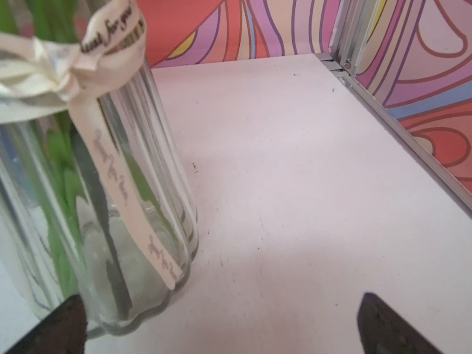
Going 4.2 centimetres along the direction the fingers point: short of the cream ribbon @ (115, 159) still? No
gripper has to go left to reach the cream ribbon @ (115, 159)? Yes
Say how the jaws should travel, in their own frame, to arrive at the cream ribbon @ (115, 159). Left: 4.0 centimetres, up: 3.9 centimetres, forward: 2.7 centimetres
